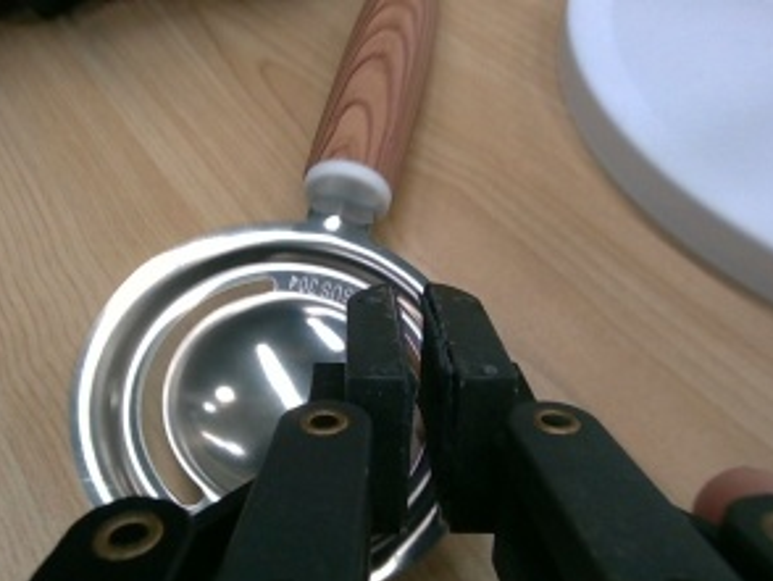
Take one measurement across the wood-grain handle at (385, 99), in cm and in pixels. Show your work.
Real span ~ 2.2 cm
Endpoints: (335, 86), (416, 107)
Span in pixels = sqrt((416 - 335)**2 + (107 - 86)**2) = 84 px
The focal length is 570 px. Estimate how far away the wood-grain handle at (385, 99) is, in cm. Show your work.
Depth = focal length * real span / span in pixels = 570 * 2.2 / 84 = 14.9 cm
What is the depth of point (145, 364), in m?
0.101
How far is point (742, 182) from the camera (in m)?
0.124
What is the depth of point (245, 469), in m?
0.094
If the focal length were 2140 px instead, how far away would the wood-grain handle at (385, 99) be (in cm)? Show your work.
Depth = focal length * real span / span in pixels = 2140 * 2.2 / 84 = 56.0 cm
